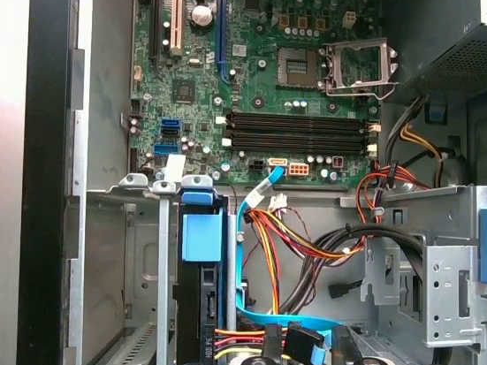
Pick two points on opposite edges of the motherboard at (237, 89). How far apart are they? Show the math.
Actual size ≈ 23.3 cm
Opposite edges: (133, 89), (373, 89)
Size in pixels = 373 − 133 = 240 px
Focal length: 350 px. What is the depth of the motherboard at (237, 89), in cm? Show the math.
Distance = focal length × actual size / size in pixels = 350 × 23.3 / 240 = 34.0 cm
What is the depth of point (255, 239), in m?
0.353
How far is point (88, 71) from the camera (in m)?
0.182
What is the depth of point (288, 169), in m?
0.344
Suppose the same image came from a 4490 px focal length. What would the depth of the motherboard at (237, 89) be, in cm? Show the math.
Distance = focal length × actual size / size in pixels = 4490 × 23.3 / 240 = 435.9 cm
